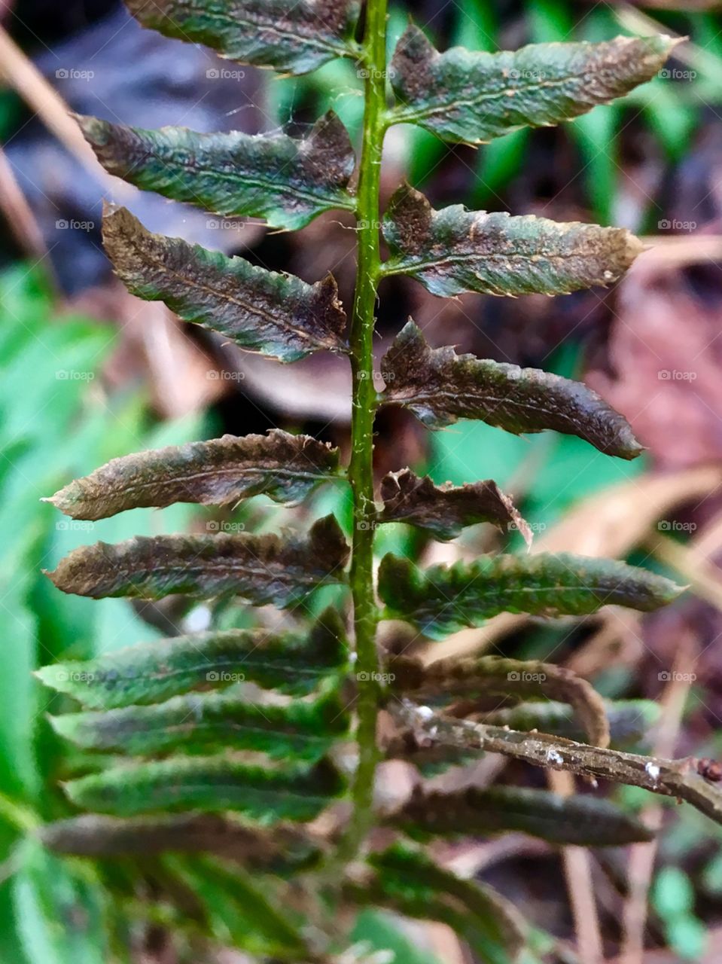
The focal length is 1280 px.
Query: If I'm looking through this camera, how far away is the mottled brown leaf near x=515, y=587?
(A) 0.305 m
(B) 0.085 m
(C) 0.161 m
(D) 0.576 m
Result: C
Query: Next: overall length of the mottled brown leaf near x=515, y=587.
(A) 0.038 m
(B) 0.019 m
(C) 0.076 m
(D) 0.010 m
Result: A
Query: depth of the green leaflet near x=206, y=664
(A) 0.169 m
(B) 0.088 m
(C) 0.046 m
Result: A
